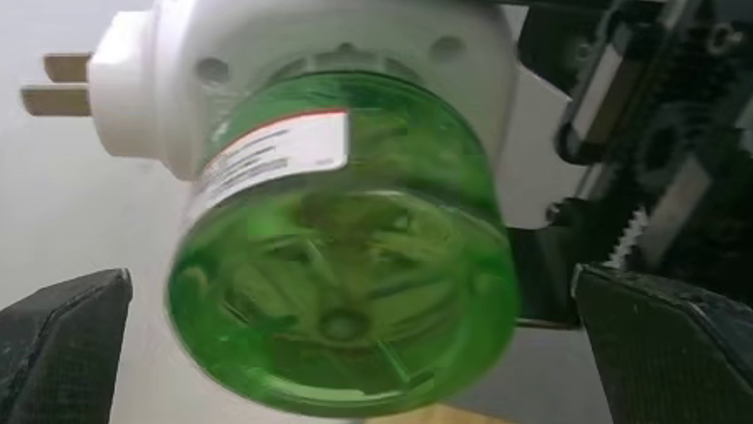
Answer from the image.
1. Please tell me the depth of the green liquid bottle seen at (343, 276) as seen from the camera. Answer in inches. Digits only.
3.5
2. The green liquid bottle seen at (343, 276) width? Answer in inches. Digits only.
1.8
